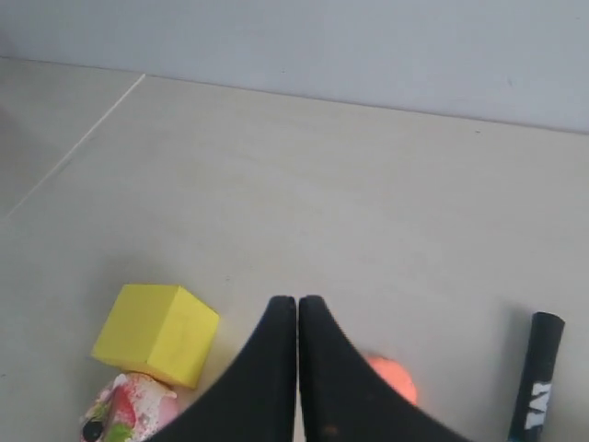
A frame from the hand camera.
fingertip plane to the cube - 0.18 m
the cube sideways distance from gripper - left by 0.10 m
